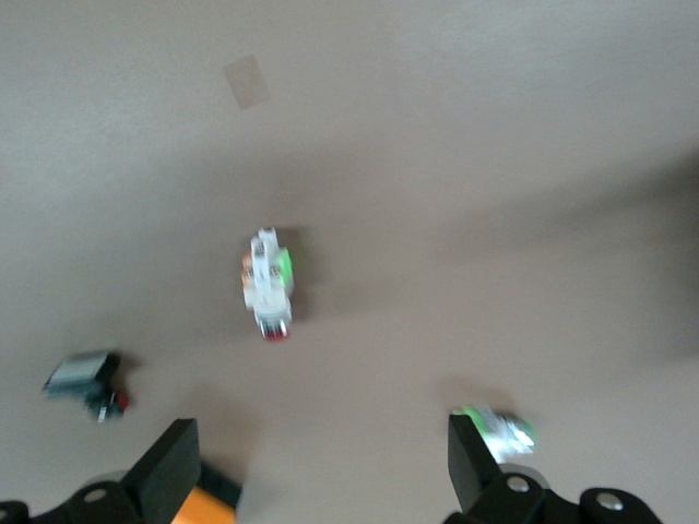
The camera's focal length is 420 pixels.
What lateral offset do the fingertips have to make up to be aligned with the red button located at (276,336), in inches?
1.9 in to the left.
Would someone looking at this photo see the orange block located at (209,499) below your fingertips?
Yes.
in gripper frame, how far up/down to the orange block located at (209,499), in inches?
6.9 in down.
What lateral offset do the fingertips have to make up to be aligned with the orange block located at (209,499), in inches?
4.9 in to the left.
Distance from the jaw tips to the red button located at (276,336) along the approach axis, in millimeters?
Approximately 162 mm.
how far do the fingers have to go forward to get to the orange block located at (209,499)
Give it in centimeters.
Approximately 21.3 cm.
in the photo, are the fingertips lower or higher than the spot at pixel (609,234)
Lower.
